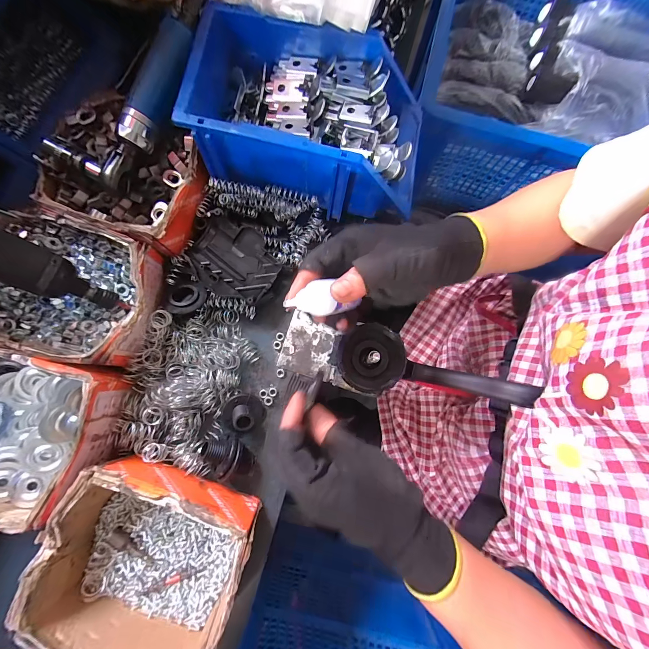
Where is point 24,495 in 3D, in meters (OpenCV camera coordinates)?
(-0.274, 0.156, 0.274)

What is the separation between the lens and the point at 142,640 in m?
0.271

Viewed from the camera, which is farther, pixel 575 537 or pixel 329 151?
pixel 329 151

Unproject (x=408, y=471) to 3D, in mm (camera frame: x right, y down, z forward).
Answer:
(111, 195, 397)

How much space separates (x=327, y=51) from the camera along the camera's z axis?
1.037 ft

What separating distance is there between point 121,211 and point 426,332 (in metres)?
0.420

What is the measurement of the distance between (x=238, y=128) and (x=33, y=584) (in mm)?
422

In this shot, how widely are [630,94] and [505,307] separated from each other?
59.5 cm

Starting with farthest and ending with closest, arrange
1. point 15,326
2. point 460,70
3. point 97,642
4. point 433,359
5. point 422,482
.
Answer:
1. point 460,70
2. point 433,359
3. point 422,482
4. point 15,326
5. point 97,642

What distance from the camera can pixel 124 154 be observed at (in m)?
0.297

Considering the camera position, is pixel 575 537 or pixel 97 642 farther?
pixel 97 642

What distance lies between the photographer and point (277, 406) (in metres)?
0.346

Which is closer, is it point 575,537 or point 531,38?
point 575,537

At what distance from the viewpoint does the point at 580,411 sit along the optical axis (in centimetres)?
18.2

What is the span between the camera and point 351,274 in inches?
8.32

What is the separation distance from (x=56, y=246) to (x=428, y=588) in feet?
1.529

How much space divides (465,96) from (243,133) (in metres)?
0.662

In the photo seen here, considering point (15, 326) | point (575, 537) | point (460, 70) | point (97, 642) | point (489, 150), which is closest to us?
point (575, 537)

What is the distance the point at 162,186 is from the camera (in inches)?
13.17

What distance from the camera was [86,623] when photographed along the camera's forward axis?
10.53 inches

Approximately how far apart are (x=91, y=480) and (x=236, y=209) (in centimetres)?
30.7

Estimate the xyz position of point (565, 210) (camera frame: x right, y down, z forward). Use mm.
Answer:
(221, -105, 275)

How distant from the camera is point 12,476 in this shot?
27.7 cm
